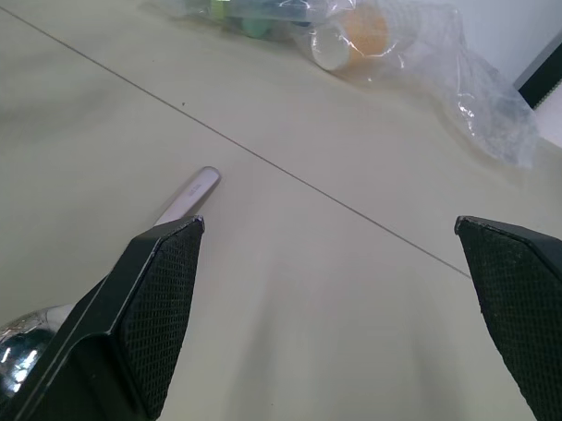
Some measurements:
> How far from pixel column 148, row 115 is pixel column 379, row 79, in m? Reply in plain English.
The actual distance between pixel column 379, row 79 and pixel column 148, row 115 is close to 0.297m.
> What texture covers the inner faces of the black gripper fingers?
A fine grid-like, bumpy texture
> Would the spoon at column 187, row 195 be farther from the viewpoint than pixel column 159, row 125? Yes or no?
no
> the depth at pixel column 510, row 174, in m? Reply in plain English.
Pixel column 510, row 174 sits 0.437m from the camera.
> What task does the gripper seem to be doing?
It seems to be reaching over a table with its fingers open, perhaps to pick up the metal utensil.
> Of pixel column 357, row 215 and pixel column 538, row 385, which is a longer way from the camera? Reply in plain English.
Seen from the camera, of pixel column 357, row 215 and pixel column 538, row 385 the further one is pixel column 357, row 215.
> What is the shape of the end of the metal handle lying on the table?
The end of the handle is rounded.
